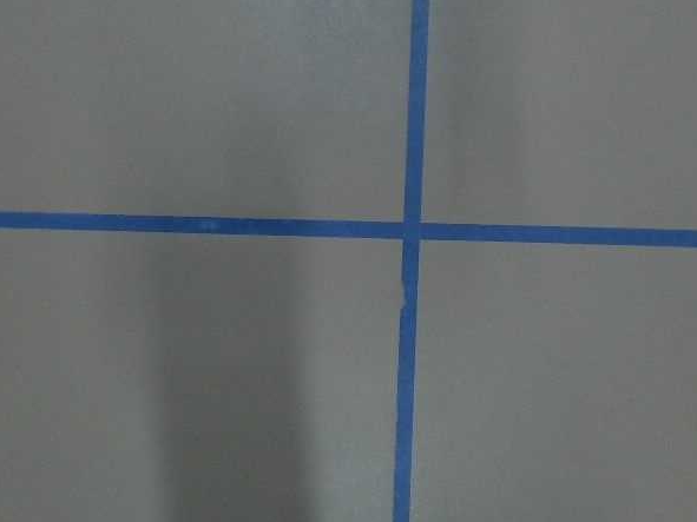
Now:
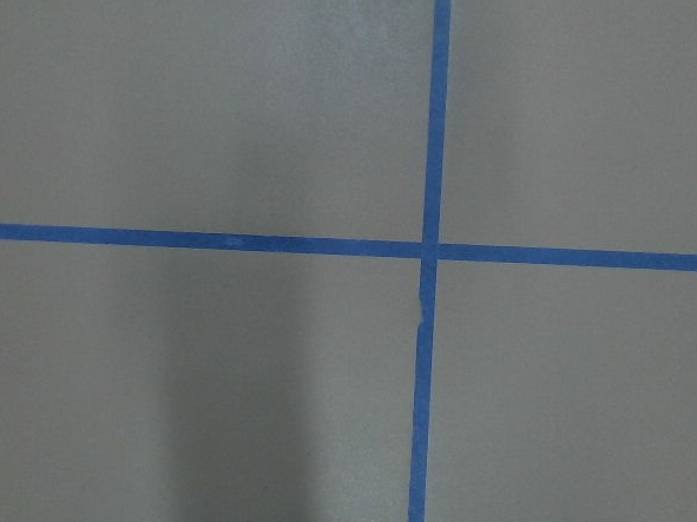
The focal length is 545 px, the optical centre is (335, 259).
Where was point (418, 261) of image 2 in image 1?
[399, 241]
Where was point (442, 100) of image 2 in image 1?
[423, 73]
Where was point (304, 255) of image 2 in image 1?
[283, 237]
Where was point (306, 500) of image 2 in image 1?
[289, 488]
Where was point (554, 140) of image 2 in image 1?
[541, 113]
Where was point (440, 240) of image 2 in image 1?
[422, 220]
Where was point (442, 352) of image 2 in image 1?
[427, 335]
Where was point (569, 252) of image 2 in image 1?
[556, 230]
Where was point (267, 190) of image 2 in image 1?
[242, 170]
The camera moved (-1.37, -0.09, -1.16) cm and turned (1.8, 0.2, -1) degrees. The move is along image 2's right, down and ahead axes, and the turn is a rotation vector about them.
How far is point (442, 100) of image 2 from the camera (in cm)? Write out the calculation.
Same point in image 1: (423, 73)
Lens distortion: small
Corrected for the turn = (423, 73) rotated by (-1.8, -0.2, 1) degrees = (423, 94)
Disparity in x = 423 - 442 = -19 px
Pixels from centre = 423 - 335 = 88 px
Depth = (focal length * move right - pixels from centre * move ahead) / disparity = (545 * (-1.37) - 88 * (-1.16)) / (-19) = (-746.65 - (-102.08)) / (-19) = -644.57 / (-19) = 33.9 cm
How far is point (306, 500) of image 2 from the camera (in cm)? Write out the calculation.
Same point in image 1: (289, 488)
Lens distortion: small
Corrected for the turn = (289, 488) rotated by (-1.8, -0.2, 1) degrees = (282, 508)
Disparity in x = 282 - 306 = -24 px
Pixels from centre = 282 - 335 = -53 px
Depth = (focal length * move right - pixels from centre * move ahead) / disparity = (545 * (-1.37) - (-53) * (-1.16)) / (-24) = (-746.65 - 61.48) / (-24) = -808.13 / (-24) = 33.7 cm
